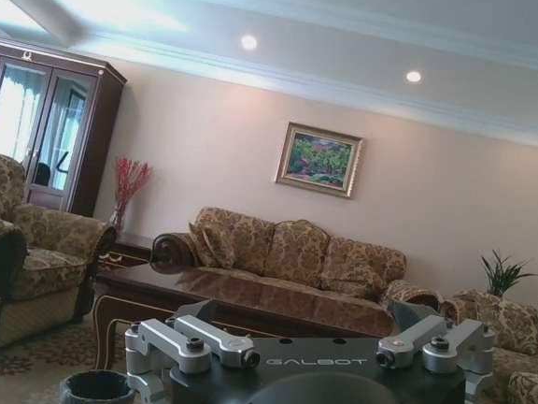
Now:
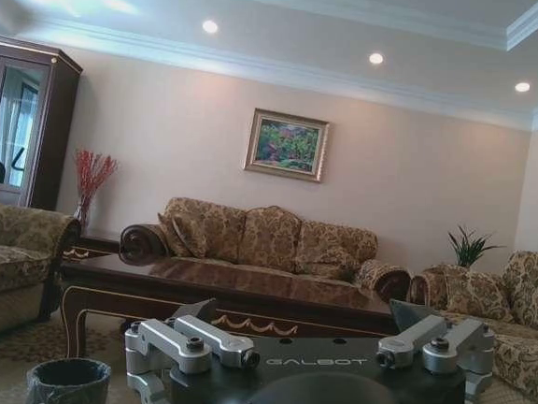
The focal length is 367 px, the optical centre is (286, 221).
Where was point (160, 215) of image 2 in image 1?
[190, 224]
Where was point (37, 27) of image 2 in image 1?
[89, 40]
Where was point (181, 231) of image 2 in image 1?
[211, 242]
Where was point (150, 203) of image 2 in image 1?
[182, 210]
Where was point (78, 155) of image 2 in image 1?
[118, 162]
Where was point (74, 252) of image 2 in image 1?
[108, 257]
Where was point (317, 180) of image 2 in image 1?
[347, 195]
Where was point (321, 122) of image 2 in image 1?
[355, 138]
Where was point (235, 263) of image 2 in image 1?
[262, 275]
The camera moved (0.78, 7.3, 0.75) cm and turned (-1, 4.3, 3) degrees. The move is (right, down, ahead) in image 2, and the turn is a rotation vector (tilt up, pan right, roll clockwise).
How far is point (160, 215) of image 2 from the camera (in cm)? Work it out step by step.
Match in image 1: (190, 224)
Lens distortion: small
Without the rotation = (190, 224) rotated by (1, -4.3, -3) degrees = (160, 223)
Parallax in y = 223 - 215 = 8 px, too small to triangulate
Estimated depth ~ 293.2 cm
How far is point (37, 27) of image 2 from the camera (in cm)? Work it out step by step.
Match in image 1: (89, 40)
Lens distortion: small
Without the rotation = (89, 40) rotated by (1, -4.3, -3) degrees = (40, 35)
Parallax in y = 35 - 27 = 8 px, too small to triangulate
Estimated depth ~ 366.0 cm
